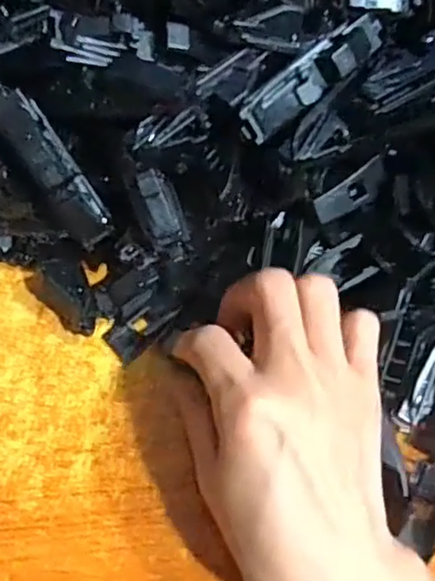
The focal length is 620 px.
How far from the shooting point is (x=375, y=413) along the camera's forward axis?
0.24 m

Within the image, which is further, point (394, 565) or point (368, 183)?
point (368, 183)

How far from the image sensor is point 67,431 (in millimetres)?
280

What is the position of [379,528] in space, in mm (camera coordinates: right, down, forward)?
(58, 85, 227)

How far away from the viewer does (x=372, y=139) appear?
0.904 ft

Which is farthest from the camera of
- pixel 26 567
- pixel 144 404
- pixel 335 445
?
pixel 144 404

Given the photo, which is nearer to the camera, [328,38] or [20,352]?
[328,38]

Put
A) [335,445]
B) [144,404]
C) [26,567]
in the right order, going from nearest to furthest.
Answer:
[335,445], [26,567], [144,404]

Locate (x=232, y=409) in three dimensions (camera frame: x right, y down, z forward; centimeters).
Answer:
(0.5, 4.1, 21.5)

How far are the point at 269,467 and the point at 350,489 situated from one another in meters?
0.04

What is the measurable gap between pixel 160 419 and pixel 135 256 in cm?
7.5

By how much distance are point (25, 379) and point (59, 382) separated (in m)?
0.02

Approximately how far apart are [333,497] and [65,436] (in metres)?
0.12

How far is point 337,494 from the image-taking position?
221 millimetres

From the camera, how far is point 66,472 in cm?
27.3

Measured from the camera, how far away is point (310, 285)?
243 millimetres

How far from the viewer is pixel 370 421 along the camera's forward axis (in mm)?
238

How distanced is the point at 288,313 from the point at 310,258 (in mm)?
54

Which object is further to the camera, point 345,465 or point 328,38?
point 328,38

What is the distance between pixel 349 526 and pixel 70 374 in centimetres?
14.1

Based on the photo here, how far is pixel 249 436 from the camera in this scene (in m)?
0.21

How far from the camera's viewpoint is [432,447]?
0.900 feet

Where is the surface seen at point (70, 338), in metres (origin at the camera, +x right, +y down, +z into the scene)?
(-0.070, 0.023, 0.298)
